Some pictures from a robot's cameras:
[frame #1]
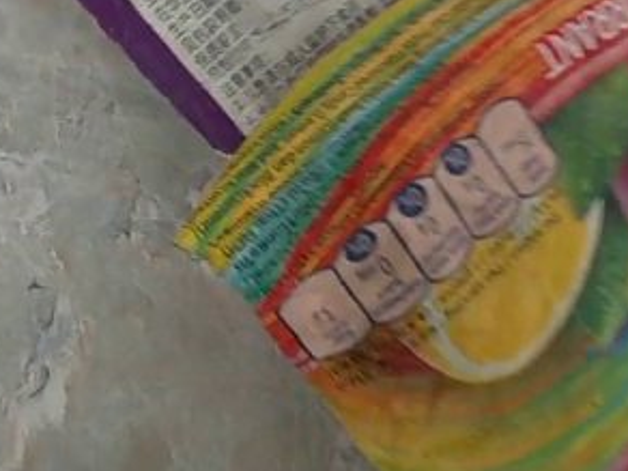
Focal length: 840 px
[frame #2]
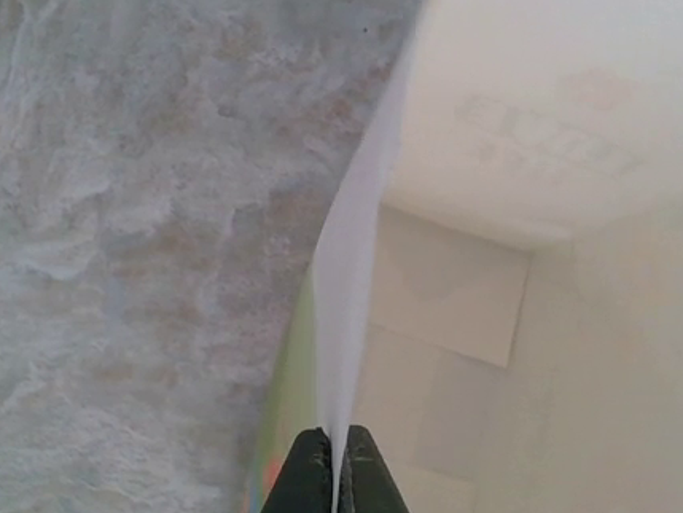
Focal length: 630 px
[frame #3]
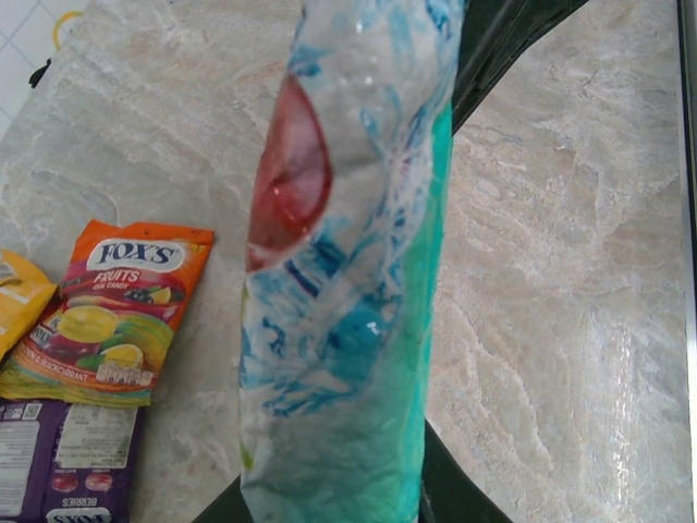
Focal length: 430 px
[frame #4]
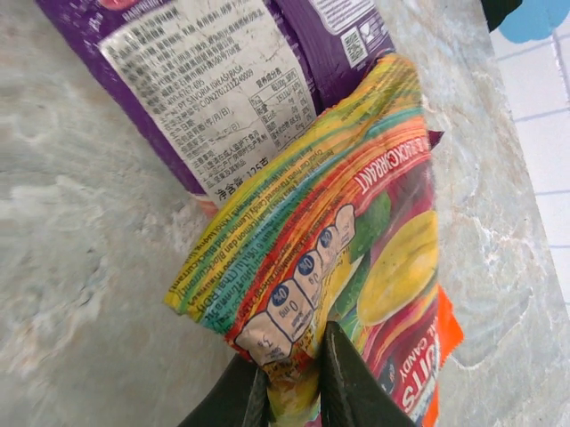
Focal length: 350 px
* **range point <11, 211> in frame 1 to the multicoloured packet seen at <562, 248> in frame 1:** 7.4 cm
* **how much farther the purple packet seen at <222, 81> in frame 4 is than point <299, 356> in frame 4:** 2.1 cm
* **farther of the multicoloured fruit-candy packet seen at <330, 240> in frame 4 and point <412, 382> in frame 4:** point <412, 382> in frame 4
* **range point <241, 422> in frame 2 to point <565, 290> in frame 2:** 17.4 cm
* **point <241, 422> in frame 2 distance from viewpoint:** 32.4 cm
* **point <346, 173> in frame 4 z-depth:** 9.5 cm
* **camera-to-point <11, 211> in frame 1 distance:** 11.7 cm
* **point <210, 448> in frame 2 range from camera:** 31.9 cm
